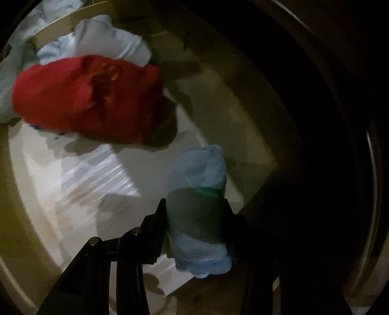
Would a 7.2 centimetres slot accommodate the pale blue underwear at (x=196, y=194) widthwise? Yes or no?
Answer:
Yes.
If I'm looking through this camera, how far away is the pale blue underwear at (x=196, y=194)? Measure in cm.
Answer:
9.5
